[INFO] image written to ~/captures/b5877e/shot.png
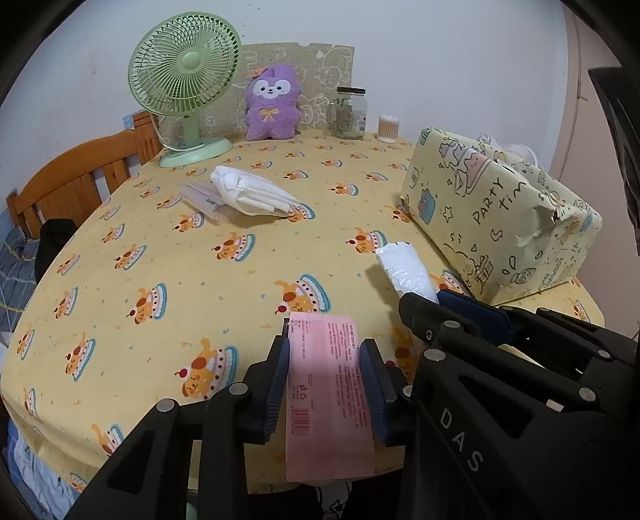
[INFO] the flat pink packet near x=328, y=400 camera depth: 104 mm
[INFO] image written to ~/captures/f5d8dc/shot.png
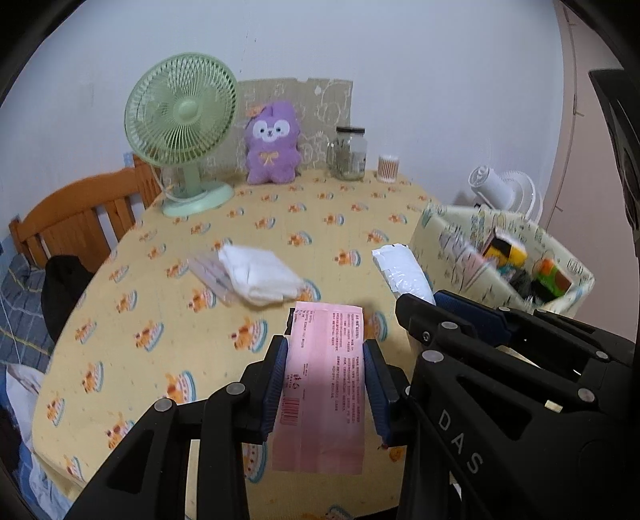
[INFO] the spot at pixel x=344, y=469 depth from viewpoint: 82 mm
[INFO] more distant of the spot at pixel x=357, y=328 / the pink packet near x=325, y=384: the spot at pixel x=357, y=328
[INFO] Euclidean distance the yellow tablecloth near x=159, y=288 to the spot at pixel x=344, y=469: 295 mm
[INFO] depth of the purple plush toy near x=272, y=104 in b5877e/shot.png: 464 mm
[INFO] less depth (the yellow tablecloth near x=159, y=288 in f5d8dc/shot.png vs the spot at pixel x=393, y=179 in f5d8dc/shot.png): the yellow tablecloth near x=159, y=288 in f5d8dc/shot.png
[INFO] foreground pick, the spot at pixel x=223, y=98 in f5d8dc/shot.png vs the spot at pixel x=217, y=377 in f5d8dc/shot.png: the spot at pixel x=217, y=377 in f5d8dc/shot.png
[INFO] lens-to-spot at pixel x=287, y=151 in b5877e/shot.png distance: 433 mm
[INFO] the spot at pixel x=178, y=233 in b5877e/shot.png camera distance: 218 mm
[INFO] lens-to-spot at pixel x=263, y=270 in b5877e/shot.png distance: 182 mm
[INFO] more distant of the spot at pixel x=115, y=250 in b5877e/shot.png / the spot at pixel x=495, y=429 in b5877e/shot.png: the spot at pixel x=115, y=250 in b5877e/shot.png
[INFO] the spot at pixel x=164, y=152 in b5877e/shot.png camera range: 506 mm
